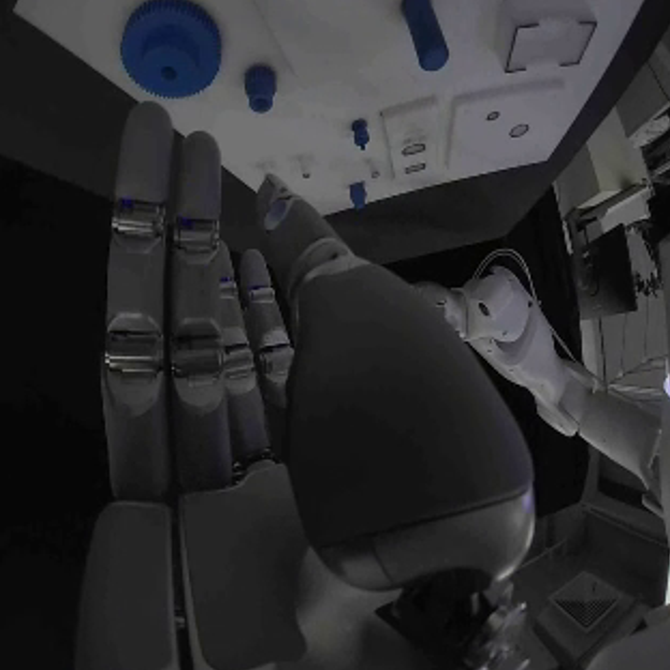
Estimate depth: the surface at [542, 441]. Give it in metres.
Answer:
Somewhere near 1.138 m.
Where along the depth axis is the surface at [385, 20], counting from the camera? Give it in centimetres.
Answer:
Around 12.2 cm.
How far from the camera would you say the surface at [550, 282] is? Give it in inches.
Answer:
About 48.6 in from the camera.
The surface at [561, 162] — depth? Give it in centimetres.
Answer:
Depth: 31.8 cm.
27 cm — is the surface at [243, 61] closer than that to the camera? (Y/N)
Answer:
Y
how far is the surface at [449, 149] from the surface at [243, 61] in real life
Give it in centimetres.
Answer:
Somewhere around 22.4 cm.
